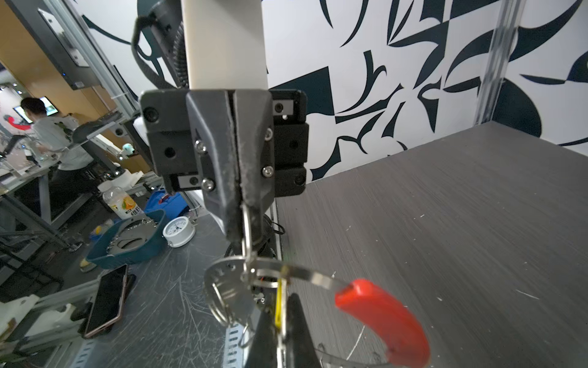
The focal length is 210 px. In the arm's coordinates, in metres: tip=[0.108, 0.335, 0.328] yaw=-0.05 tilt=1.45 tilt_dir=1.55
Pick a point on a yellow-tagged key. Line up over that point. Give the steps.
Yellow-tagged key: pixel (279, 306)
Spot straight below the gripper: (277, 304)
Error right in the image ≈ 0.004 m
Error up in the image ≈ -0.007 m
Image right, in the arm's axes = (cos(yaw), sin(yaw)) = (cos(-0.05), sin(-0.05)) = (0.999, -0.050)
Image up, in the arm's axes = (-sin(yaw), cos(yaw)) = (0.050, 0.999)
Move = error right × image right + error up × image up = 0.004 × (0.999, -0.050) + (-0.007) × (0.050, 0.999) = (0.004, -0.007) m
New position = tip + move = (0.108, 0.335) + (0.004, -0.007) = (0.112, 0.328) m
Length of the move = √(0.004² + (-0.007)²) = 0.008 m
Lined up before moving (within 0.02 m)? 0.008 < 0.02, so yes
